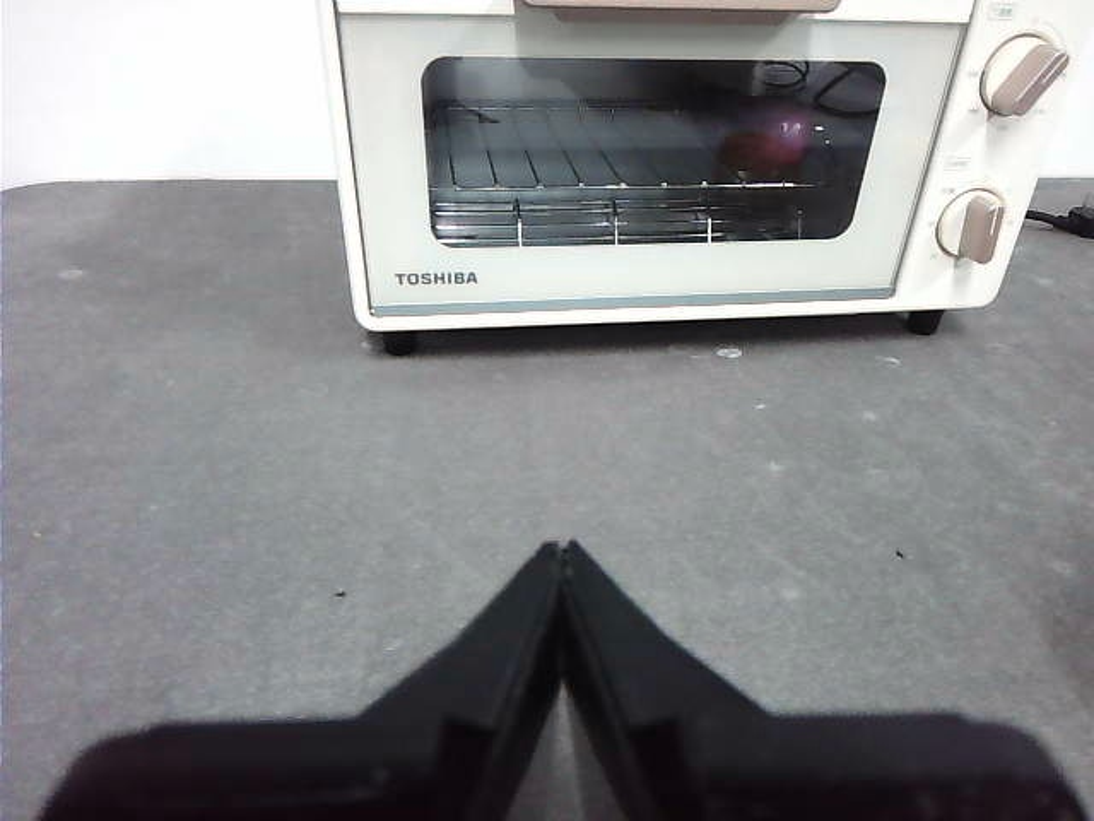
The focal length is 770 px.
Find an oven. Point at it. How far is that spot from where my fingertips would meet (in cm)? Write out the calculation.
Where the fingertips would meet: pixel (566, 597), depth ≈ 12.3 cm
Oven: pixel (894, 206), depth ≈ 41.0 cm
Ahead = object depth - fingertip depth = 41.0 - 12.3 = 28.7 cm
Right of the fingertips ≈ 17.5 cm
Down from the fingertips ≈ -13.8 cm
Straight-line distance = sqrt(ahead^2 + right^2 + down^2) = sqrt(28.7^2 + 17.5^2 + (-13.8)^2) = 36.3 cm
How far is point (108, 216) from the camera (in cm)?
61.5
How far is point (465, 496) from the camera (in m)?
0.335
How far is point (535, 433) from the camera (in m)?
0.377
